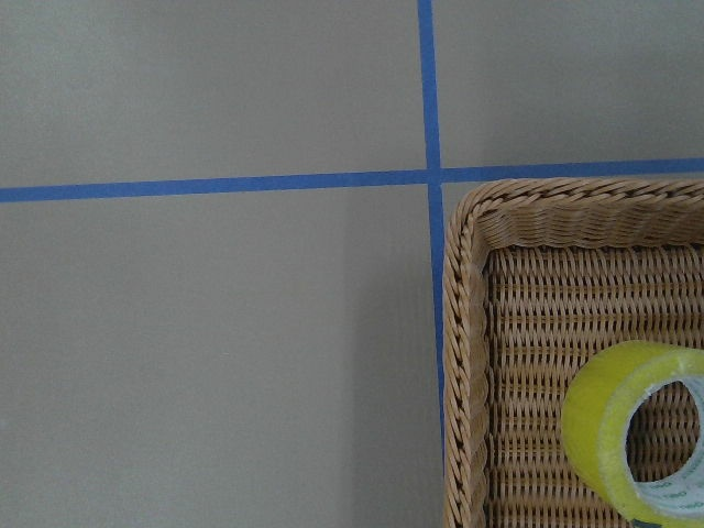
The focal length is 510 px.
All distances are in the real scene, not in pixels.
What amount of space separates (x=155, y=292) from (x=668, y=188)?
1.111 ft

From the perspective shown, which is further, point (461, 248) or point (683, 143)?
point (683, 143)

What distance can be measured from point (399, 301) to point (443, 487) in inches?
5.27

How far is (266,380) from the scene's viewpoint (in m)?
0.362

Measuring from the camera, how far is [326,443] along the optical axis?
36.0cm

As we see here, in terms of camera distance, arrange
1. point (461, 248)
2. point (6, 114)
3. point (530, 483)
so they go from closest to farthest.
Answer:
point (461, 248) → point (530, 483) → point (6, 114)

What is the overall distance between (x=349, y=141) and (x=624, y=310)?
22.4 cm

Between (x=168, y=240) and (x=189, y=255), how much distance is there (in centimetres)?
1.9

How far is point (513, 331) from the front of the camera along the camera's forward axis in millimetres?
349

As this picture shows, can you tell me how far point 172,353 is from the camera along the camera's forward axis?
0.363 meters

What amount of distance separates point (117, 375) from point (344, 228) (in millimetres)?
193

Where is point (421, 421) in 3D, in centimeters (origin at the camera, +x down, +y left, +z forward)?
(11.0, -4.9, 36.0)

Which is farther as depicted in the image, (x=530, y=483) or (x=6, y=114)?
(x=6, y=114)

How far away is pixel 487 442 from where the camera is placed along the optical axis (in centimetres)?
34.5

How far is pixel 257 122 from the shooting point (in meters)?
0.370

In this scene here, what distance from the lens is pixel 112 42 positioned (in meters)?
0.372

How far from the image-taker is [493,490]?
13.49 inches

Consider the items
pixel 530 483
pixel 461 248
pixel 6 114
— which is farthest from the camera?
pixel 6 114

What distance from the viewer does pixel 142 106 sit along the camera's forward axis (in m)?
0.370

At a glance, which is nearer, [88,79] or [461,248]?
[461,248]

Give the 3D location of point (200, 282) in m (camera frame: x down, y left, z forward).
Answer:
(0.011, 0.108, 0.365)

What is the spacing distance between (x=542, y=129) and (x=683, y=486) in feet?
0.837

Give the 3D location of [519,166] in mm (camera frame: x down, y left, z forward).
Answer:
(-72, -121, 368)
